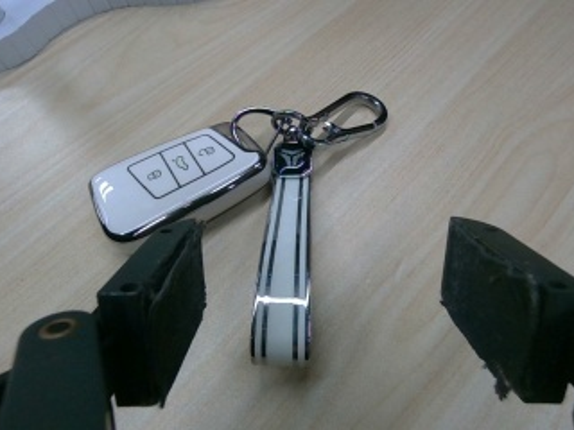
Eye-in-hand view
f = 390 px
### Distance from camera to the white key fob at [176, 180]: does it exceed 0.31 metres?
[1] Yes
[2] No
2

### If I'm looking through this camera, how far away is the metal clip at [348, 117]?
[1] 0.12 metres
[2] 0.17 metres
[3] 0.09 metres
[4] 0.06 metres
2

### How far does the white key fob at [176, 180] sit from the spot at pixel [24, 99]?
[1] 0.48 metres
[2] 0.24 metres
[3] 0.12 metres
3

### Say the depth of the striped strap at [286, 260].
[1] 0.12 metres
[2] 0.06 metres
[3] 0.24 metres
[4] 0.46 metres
1

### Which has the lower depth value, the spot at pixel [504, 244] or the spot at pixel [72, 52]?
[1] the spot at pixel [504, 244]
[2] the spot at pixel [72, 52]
1

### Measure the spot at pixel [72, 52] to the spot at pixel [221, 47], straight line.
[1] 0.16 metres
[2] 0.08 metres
2

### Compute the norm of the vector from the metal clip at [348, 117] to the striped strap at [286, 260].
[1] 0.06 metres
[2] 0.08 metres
2

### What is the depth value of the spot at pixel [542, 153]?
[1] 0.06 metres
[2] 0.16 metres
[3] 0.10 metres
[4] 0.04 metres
2

